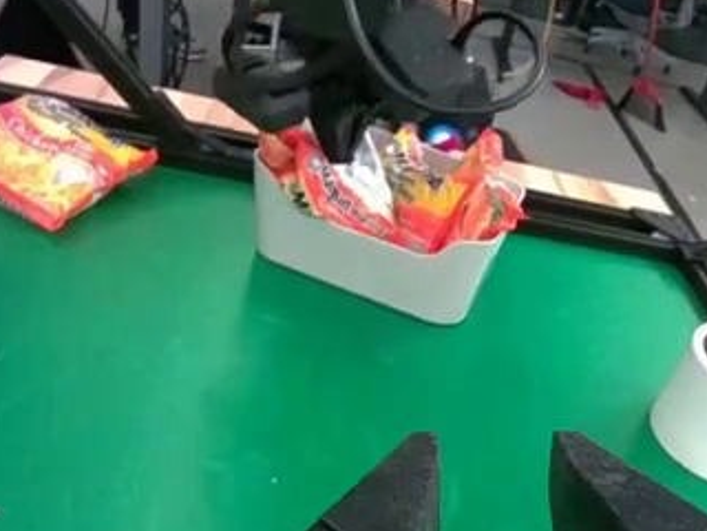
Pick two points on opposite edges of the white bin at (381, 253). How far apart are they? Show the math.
Real span ~ 17.7 cm
Opposite edges: (255, 209), (479, 284)
Apparent span = sqrt((479 - 255)**2 + (284 - 209)**2) = 236 px
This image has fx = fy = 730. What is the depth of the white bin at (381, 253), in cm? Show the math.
Distance from the camera = focal length * real span / apparent span = 730 * 17.7 / 236 = 54.8 cm
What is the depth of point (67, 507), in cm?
35.7
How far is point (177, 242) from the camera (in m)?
0.559
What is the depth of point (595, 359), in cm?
57.6
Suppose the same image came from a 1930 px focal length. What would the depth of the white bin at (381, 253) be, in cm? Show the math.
Distance from the camera = focal length * real span / apparent span = 1930 * 17.7 / 236 = 144.8 cm
